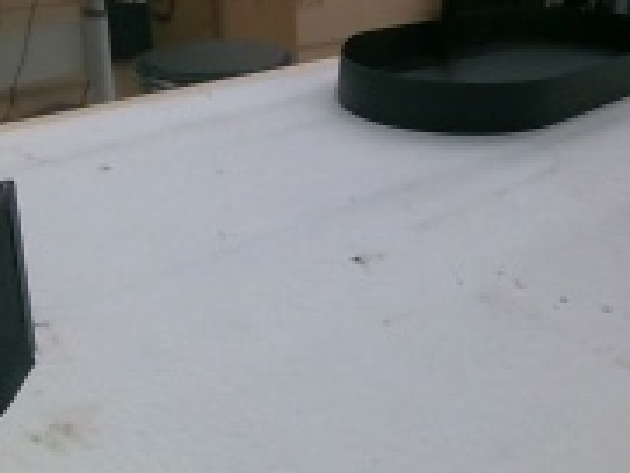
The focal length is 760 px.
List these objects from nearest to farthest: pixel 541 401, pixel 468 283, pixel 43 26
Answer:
pixel 541 401 < pixel 468 283 < pixel 43 26

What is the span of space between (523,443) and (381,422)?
0.037 meters

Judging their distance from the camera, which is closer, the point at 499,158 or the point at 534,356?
the point at 534,356

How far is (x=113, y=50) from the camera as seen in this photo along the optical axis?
242.2 centimetres

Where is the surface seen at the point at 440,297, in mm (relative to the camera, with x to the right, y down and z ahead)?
(44, 21, 267)

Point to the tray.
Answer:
(509, 78)

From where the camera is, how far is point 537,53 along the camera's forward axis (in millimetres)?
606

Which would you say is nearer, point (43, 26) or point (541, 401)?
point (541, 401)

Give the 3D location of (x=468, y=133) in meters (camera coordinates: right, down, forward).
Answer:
(0.087, -0.058, 0.423)

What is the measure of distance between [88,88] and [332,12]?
53.86 inches

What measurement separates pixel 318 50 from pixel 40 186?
289.9 centimetres

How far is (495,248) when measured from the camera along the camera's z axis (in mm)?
299

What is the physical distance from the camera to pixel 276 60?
1.408 m

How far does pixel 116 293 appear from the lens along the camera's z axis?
0.268m

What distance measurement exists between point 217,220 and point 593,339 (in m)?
0.158

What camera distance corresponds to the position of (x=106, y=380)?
224 mm

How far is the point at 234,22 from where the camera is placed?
2.356m

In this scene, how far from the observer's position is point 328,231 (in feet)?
1.030
